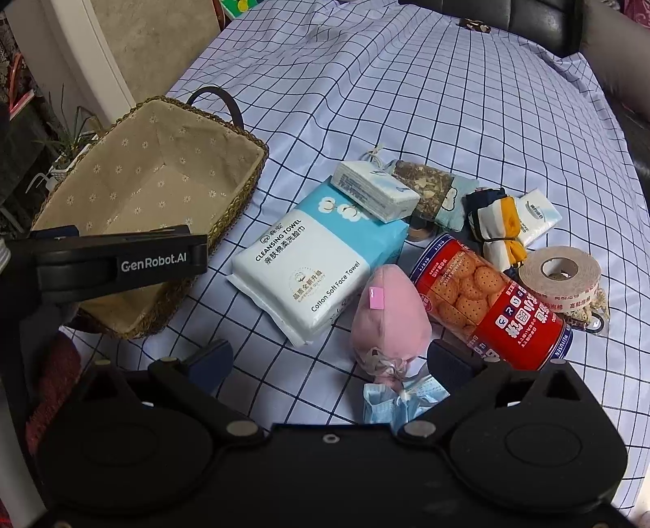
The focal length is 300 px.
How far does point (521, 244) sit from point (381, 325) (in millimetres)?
186

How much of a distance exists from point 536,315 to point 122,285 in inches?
10.46

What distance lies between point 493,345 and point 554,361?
145 millimetres

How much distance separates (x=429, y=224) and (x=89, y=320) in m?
0.339

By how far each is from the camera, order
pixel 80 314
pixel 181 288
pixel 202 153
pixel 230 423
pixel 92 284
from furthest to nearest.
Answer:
pixel 202 153
pixel 181 288
pixel 80 314
pixel 92 284
pixel 230 423

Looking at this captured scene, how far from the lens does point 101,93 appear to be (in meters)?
0.374

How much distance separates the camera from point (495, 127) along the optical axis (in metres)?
0.361

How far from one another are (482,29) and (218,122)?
890 mm

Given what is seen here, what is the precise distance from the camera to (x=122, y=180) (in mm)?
286

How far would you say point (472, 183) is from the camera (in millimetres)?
297

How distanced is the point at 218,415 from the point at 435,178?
0.301 m

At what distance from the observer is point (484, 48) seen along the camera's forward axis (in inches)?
19.34

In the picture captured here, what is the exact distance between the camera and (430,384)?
186mm

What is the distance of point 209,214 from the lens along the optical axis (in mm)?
328

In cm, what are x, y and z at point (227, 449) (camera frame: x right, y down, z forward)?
(-2.2, 3.9, 5.4)

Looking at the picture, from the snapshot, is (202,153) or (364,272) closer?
(364,272)

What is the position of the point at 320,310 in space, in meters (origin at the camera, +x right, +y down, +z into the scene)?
(-0.008, 0.033, 0.243)

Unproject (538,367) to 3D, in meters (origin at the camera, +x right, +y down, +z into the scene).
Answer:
(0.160, 0.076, 0.185)

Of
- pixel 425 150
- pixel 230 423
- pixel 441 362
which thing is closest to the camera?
pixel 230 423

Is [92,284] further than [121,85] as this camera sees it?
No

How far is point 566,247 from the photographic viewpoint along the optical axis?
0.253 metres

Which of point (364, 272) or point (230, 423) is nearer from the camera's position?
point (230, 423)

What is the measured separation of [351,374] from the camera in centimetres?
25.5
